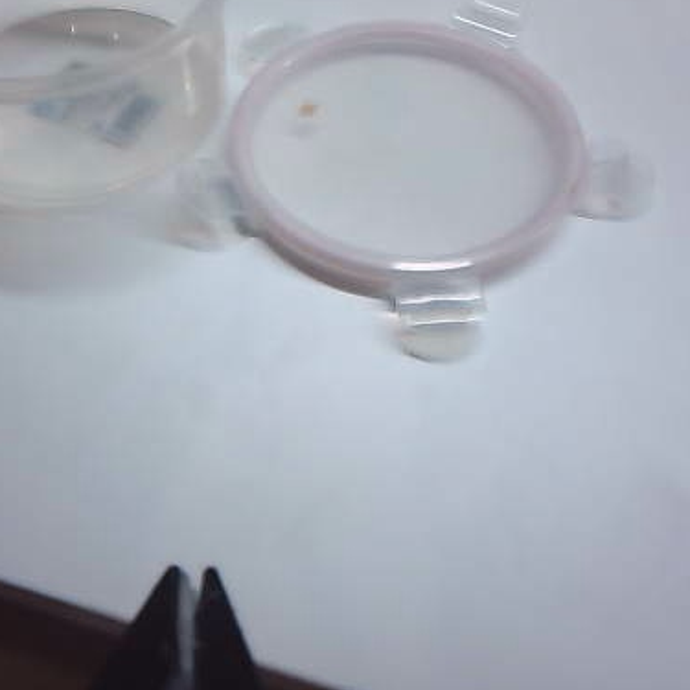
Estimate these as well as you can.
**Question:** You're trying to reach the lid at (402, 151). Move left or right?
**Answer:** right

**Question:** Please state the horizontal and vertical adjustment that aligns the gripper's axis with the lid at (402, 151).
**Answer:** right: 65 mm, down: 78 mm

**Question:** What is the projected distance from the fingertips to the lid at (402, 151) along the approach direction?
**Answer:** 285 mm

